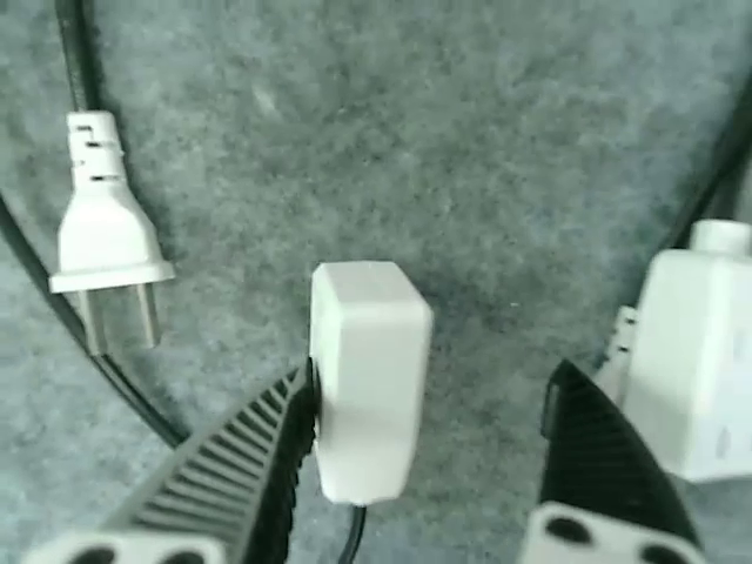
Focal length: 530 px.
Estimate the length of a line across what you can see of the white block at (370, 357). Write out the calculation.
Actual size ≈ 5.6 cm
Opposite edges: (366, 504), (373, 261)
Apparent size = √((373 − 366)² + (504 − 261)²) = 243 px
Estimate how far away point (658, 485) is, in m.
0.081
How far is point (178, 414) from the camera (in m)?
0.142
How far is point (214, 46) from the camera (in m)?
0.109
